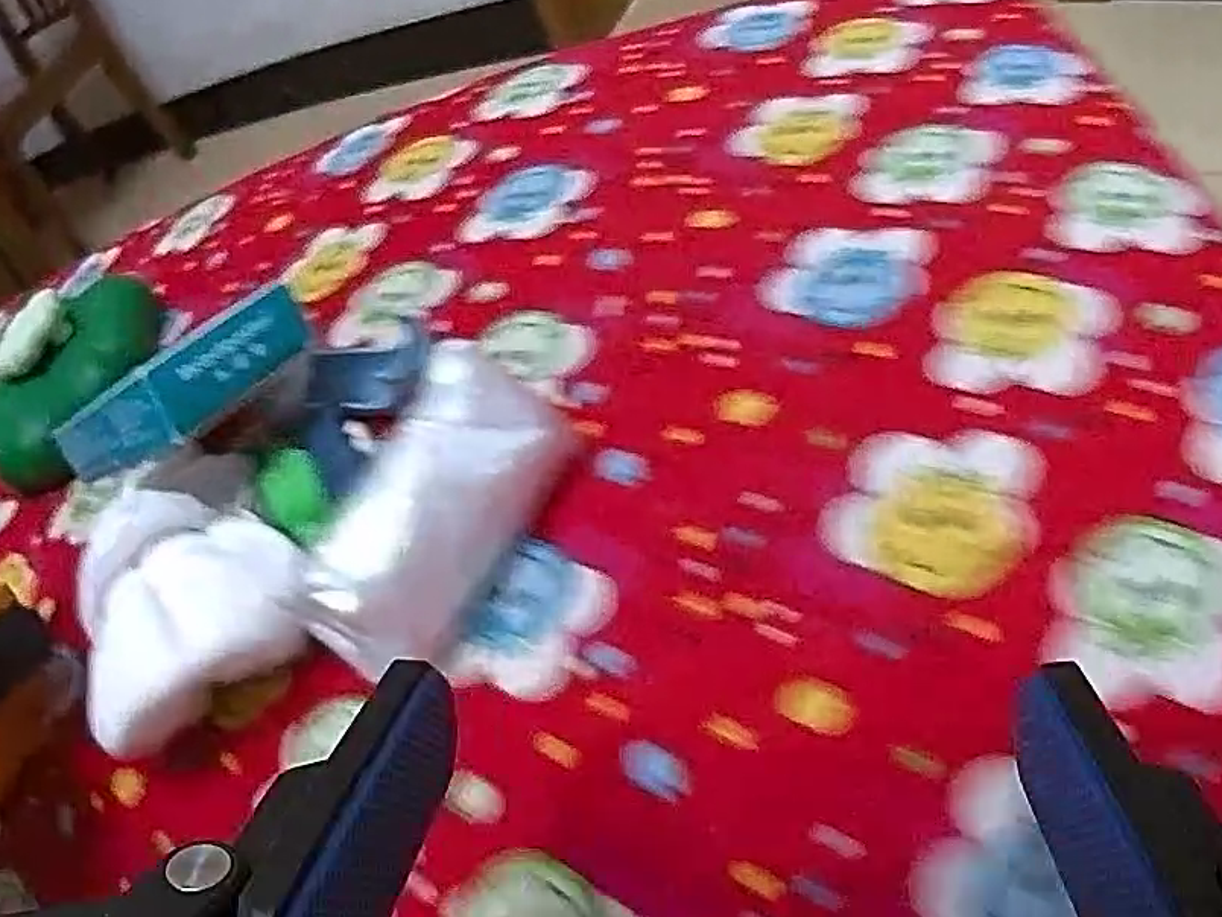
Input: Where along the depth axis is the silver-white plastic wrapper, counting from the camera in centimeters? No need to be exact. Reply in plain English.
Output: The silver-white plastic wrapper lies at roughly 18 cm from the camera.
Input: Find the true width of the silver-white plastic wrapper. I need it in centimeters. No need to be exact. Reply in plain English.
Output: The breadth of the silver-white plastic wrapper is about 3 cm.
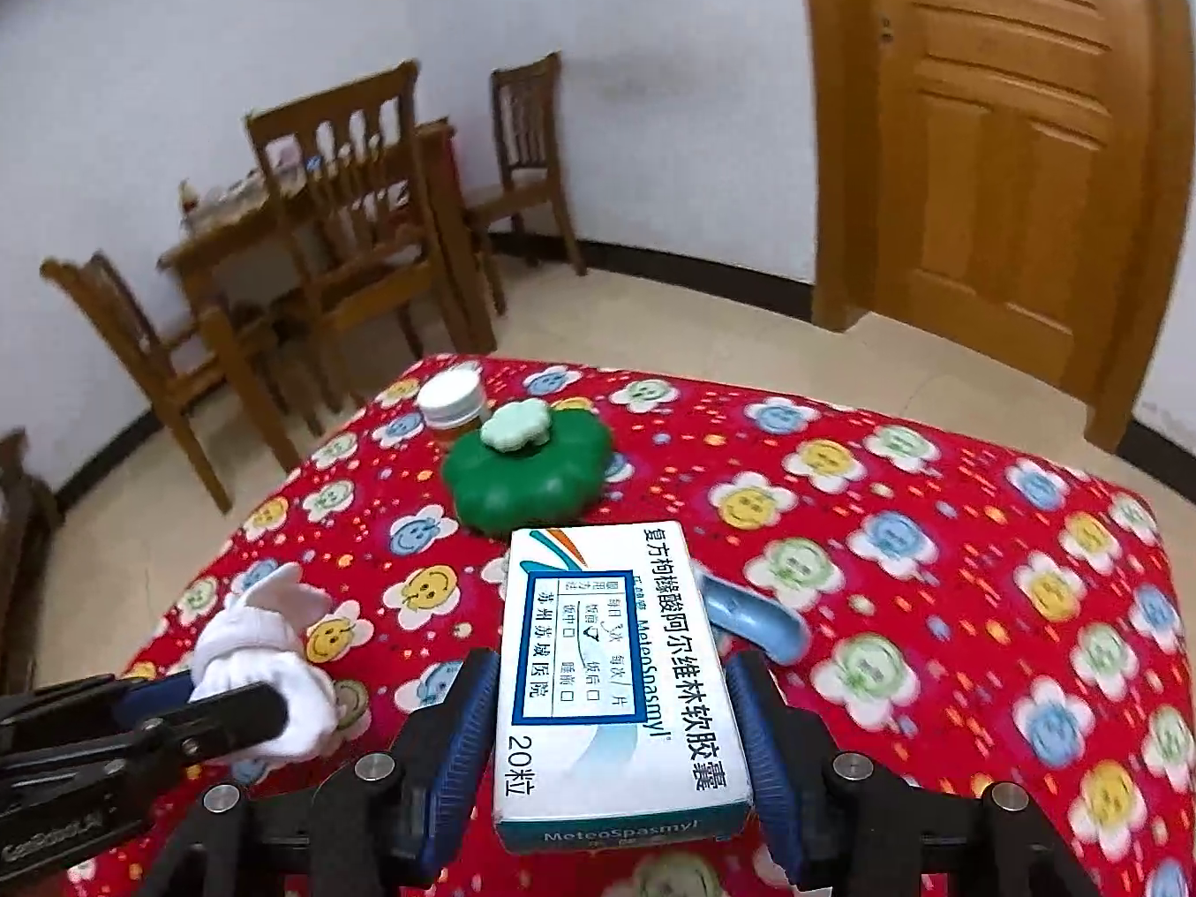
Input: Where along the depth axis is the red flowered cloth, counting from the camera in centimeters? No need to be exact. Reply in plain English.
Output: The red flowered cloth lies at roughly 20 cm from the camera.
Input: Find the true width of the box. I need it in centimeters. No need to be exact. Reply in plain English.
Output: The breadth of the box is about 5 cm.
